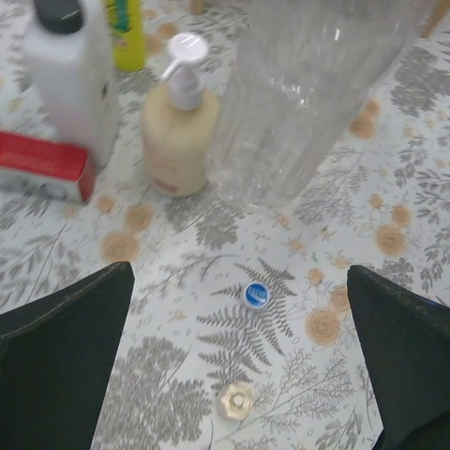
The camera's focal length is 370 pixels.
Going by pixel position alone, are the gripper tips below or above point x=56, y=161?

below

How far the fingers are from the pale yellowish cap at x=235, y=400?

9.6 inches

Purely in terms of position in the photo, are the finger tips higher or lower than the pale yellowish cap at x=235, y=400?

higher

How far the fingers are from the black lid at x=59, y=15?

9.7 inches

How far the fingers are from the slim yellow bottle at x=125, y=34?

15.3 inches

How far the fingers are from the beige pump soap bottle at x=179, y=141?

8.1 inches

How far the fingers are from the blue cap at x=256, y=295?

9.8 inches

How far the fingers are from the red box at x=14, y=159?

12.3 inches

